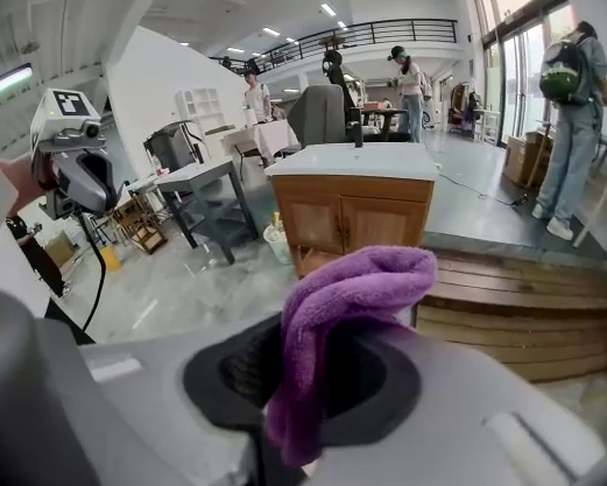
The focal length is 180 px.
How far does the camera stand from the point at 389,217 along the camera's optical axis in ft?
1.85

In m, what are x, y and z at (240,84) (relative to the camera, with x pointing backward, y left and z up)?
(-3.780, 1.876, 4.561)

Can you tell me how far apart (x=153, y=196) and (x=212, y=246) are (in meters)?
1.57

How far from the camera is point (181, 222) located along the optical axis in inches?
60.70

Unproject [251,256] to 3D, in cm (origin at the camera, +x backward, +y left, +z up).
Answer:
(-149.9, 45.5, -12.5)

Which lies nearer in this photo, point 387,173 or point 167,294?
point 387,173

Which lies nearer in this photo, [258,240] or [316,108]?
[316,108]

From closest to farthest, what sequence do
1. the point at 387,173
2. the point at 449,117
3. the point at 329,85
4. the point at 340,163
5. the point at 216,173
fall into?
the point at 387,173 → the point at 340,163 → the point at 329,85 → the point at 216,173 → the point at 449,117

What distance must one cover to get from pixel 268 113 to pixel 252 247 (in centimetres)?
217.4

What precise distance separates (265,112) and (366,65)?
4107 millimetres

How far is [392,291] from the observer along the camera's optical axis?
6.6 cm

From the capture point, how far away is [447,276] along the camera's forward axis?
0.77m

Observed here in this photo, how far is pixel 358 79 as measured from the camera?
3789mm

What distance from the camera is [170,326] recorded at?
3.383 feet

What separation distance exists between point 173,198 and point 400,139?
6.988 ft

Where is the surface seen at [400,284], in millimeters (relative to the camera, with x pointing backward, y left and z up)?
(-66, -39, -18)

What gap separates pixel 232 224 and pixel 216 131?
3.20 metres

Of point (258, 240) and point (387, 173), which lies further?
point (258, 240)

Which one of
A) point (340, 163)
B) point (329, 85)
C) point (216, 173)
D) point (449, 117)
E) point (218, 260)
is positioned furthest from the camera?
point (449, 117)

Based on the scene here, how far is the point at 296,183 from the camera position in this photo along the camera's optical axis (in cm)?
65.6

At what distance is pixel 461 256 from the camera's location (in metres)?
0.83

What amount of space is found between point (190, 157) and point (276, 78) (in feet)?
16.54

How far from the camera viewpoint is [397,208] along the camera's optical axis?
0.53 m
